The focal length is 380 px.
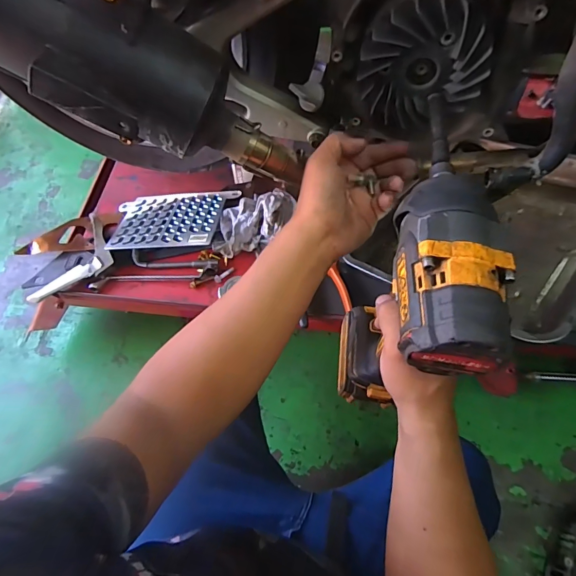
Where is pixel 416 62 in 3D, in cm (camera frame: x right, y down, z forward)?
(12.4, -21.8, 37.1)

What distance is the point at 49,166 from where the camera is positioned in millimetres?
1377

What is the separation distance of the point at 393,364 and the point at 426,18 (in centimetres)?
30.0

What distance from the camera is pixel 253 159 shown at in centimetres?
39.6

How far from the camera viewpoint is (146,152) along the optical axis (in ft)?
2.04

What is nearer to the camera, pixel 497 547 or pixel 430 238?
pixel 430 238

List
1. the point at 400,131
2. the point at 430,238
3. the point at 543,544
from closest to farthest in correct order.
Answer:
the point at 430,238 → the point at 400,131 → the point at 543,544

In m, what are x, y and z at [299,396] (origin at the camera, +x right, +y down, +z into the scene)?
(0.028, 0.265, 0.938)

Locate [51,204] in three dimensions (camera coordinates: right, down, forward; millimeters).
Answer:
(-787, -277, 1280)

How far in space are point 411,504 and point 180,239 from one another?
1.544ft

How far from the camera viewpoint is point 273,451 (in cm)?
90.4

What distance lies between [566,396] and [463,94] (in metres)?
0.83

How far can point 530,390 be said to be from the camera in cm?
90.8

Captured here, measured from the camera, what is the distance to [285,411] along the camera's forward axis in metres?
0.93

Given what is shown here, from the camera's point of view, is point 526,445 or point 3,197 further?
point 3,197

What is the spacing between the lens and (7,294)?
1147 mm

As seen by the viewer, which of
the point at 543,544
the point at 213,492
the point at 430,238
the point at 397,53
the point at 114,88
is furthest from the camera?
the point at 543,544

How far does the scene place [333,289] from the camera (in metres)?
0.60

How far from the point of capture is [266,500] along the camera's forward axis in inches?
21.61

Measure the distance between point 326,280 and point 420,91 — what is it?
294mm

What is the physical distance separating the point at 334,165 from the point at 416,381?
0.21 meters

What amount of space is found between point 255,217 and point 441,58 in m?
0.34
